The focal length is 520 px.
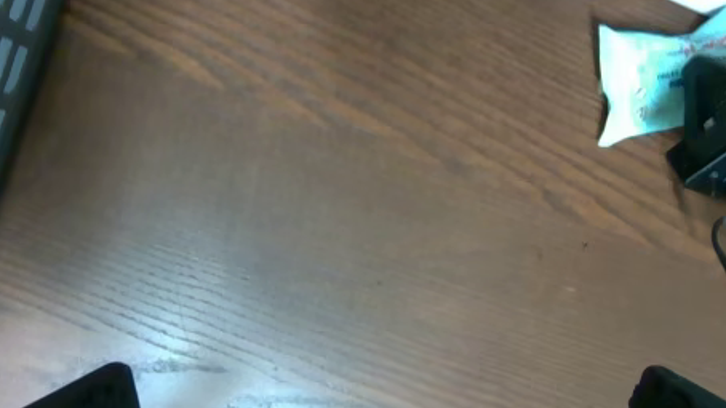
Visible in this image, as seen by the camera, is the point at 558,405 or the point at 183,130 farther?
the point at 558,405

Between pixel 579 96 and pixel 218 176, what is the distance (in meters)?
0.274

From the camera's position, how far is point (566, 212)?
0.396m

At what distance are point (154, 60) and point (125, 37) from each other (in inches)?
0.88

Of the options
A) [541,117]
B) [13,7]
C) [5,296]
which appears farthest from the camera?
[541,117]

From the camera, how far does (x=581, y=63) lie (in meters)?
0.391

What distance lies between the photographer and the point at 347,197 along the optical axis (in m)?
0.370

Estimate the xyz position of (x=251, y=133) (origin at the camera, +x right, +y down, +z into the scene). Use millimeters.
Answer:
(-75, -48, 358)

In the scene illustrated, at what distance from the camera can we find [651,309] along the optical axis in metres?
0.412

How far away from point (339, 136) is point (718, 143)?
0.238 m

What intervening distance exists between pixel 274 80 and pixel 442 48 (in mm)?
122

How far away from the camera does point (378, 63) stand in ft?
1.206

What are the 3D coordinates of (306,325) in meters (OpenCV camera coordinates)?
(-0.040, 0.087, 0.371)

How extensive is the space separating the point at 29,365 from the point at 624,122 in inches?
18.02

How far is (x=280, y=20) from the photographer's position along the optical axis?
0.356 meters

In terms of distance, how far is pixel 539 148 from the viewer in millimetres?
390

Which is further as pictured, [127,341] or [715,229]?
[715,229]

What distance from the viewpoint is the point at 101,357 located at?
1.153ft

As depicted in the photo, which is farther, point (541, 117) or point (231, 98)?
point (541, 117)

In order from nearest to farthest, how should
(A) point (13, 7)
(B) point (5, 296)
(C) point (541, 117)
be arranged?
(A) point (13, 7) < (B) point (5, 296) < (C) point (541, 117)

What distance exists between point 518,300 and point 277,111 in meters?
0.228

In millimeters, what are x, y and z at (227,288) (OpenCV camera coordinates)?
(-93, 59, 361)

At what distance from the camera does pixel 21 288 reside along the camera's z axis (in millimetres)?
342
